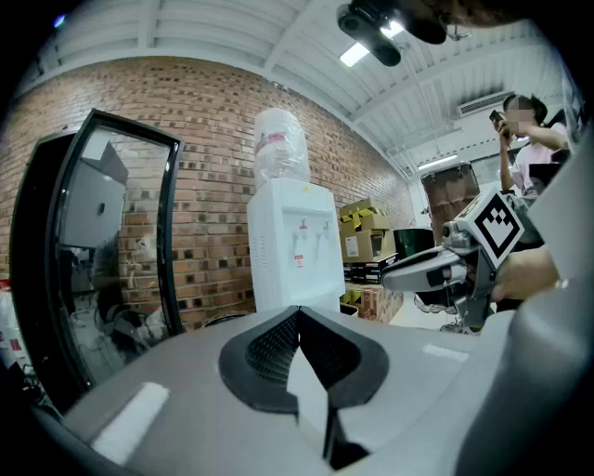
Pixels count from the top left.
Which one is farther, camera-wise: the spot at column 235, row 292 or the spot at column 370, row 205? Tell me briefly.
The spot at column 370, row 205, I'd say.
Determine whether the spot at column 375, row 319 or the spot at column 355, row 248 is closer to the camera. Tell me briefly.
The spot at column 375, row 319.
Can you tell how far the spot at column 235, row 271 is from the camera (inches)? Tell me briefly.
About 27.5 inches.
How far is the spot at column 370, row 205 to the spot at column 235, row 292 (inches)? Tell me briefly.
Approximately 40.3 inches.
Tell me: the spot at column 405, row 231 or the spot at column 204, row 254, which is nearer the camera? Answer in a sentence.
I'd say the spot at column 204, row 254.
